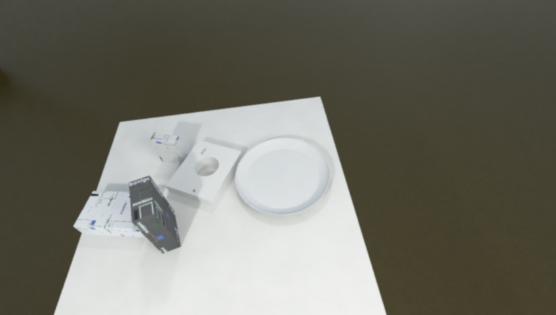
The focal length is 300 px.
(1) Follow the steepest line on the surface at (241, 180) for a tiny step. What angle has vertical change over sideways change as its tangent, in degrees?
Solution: 29
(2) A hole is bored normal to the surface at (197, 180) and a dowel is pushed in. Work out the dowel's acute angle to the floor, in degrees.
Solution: 90
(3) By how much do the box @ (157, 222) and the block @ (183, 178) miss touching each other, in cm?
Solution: 3
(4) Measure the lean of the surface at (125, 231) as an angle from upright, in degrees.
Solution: 1
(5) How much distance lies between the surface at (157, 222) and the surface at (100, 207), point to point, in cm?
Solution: 18
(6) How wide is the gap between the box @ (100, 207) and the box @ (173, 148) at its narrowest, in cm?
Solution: 10
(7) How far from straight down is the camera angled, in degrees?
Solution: 40
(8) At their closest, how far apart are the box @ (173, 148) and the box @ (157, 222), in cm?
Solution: 12
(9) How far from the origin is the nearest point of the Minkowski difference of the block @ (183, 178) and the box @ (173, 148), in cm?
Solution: 1
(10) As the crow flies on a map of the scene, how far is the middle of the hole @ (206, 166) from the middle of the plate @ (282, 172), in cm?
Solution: 16
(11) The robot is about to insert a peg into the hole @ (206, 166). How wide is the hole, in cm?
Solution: 5
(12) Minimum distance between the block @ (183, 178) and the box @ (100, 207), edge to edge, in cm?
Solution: 3
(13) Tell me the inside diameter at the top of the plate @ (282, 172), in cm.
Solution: 19
